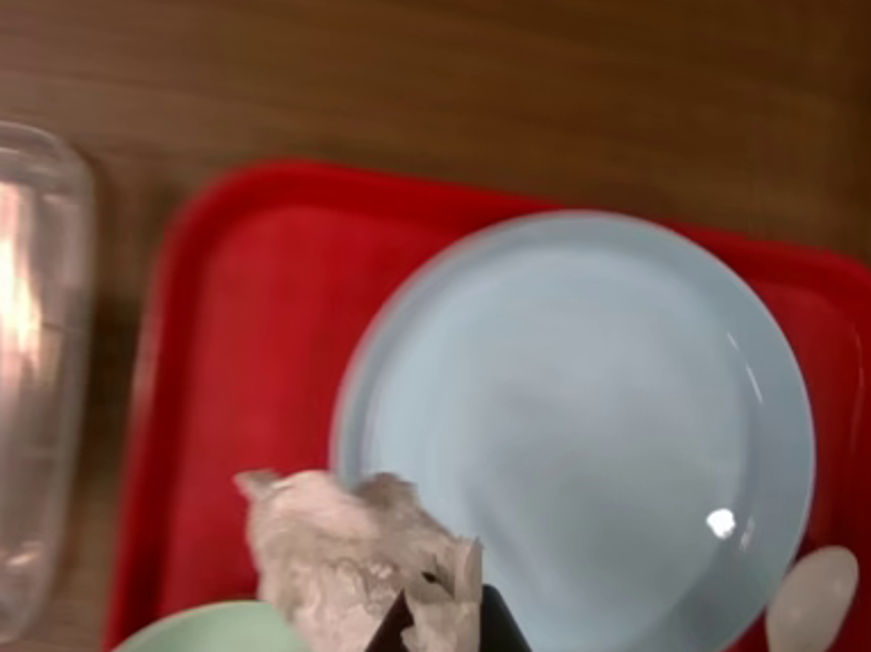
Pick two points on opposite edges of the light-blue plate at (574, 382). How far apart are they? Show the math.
Real size: about 18.4 cm
Opposite edges: (429, 264), (762, 603)
Apparent size = sqrt((762 - 429)^2 + (603 - 264)^2) = 475 px
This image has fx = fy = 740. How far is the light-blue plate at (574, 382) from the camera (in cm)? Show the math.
Depth = focal length * real size / apparent size = 740 * 18.4 / 475 = 28.7 cm
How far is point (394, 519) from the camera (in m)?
0.095
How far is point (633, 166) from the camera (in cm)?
29.9
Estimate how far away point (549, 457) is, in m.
0.292
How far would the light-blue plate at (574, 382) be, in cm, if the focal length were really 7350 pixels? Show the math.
Depth = focal length * real size / apparent size = 7350 * 18.4 / 475 = 284.7 cm
